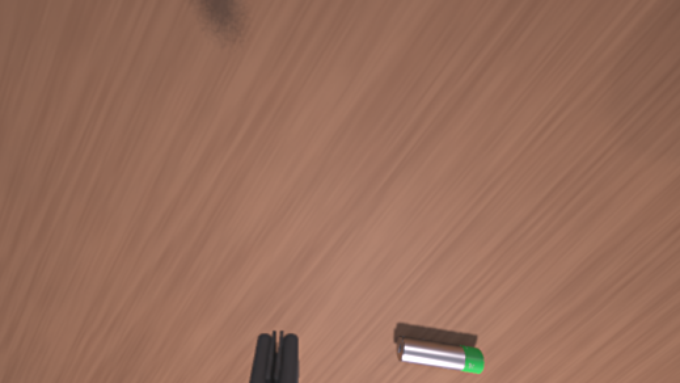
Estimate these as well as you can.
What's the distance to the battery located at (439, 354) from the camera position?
211 mm

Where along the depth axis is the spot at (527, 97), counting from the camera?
168 mm

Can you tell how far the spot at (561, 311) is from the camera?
219 mm

